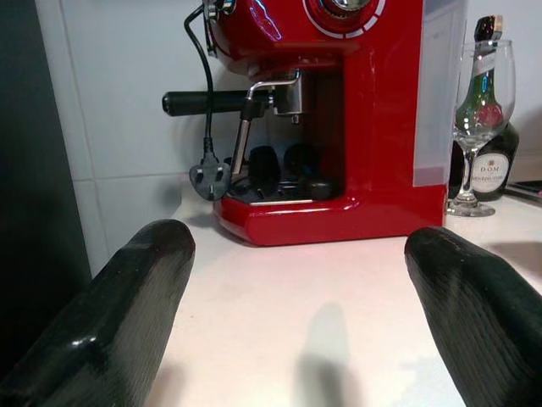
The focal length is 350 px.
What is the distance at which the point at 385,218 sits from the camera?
34.9 cm

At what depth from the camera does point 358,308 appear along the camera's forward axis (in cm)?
22.8

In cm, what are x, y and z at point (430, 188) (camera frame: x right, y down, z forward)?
(16.2, -1.7, 34.7)

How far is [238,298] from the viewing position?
251 millimetres

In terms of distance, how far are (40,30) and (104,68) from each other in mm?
84

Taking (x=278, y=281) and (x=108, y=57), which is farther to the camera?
(x=108, y=57)

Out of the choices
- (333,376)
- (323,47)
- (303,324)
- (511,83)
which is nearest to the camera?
(333,376)

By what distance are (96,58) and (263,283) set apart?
433 millimetres

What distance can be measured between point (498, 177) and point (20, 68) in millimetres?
615

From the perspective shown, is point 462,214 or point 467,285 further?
point 462,214

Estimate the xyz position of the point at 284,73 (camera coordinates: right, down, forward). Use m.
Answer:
(0.013, -0.133, 0.344)

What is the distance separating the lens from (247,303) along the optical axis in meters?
0.24

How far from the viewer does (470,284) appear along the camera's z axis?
70 millimetres

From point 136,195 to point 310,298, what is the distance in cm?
40.8

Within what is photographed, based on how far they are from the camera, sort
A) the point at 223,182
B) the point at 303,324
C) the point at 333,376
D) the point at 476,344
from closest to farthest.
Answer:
the point at 476,344
the point at 333,376
the point at 303,324
the point at 223,182

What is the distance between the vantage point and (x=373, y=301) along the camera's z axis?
23.6 centimetres

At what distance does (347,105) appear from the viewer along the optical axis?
32.2 cm

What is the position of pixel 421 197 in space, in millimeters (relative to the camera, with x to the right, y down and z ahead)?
(153, -9, 348)

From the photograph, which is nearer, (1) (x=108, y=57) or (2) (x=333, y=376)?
(2) (x=333, y=376)

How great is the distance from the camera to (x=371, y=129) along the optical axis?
32.6 cm

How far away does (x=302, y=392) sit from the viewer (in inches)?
6.40

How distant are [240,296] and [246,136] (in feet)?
0.53

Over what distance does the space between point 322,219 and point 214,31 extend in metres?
0.21
